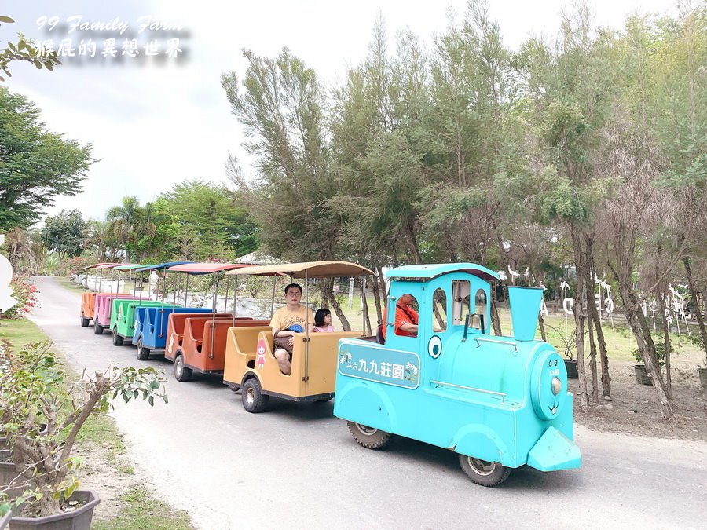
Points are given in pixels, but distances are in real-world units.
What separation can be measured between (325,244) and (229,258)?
20.9 meters

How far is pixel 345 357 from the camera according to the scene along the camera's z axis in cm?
593

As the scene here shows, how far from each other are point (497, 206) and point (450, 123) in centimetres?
154

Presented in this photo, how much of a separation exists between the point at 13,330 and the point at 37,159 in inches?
422

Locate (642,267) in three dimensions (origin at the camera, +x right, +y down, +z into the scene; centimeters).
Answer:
(479, 4, 817)

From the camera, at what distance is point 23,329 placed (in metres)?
15.2

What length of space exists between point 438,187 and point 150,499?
6.03 m

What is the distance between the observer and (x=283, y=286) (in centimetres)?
1498

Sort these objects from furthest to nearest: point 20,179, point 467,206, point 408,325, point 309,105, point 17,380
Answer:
point 20,179 → point 309,105 → point 467,206 → point 408,325 → point 17,380

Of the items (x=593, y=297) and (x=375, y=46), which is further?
(x=375, y=46)

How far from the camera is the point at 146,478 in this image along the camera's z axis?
4.61m

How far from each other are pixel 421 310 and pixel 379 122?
17.6 feet

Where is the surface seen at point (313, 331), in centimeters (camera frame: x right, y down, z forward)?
(-58, 97, 719)

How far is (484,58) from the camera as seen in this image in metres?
7.88

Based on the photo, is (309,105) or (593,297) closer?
(593,297)

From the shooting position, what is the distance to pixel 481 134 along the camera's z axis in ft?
26.3

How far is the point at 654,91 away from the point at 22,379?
7.55 m

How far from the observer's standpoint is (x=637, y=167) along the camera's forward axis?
6711mm

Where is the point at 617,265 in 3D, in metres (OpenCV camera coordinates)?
(4.29, 0.00, 8.02)

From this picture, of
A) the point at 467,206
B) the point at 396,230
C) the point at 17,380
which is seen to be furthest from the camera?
the point at 396,230

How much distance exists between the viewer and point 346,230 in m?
10.4

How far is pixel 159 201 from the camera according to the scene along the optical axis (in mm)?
48750

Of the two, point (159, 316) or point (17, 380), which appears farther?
point (159, 316)
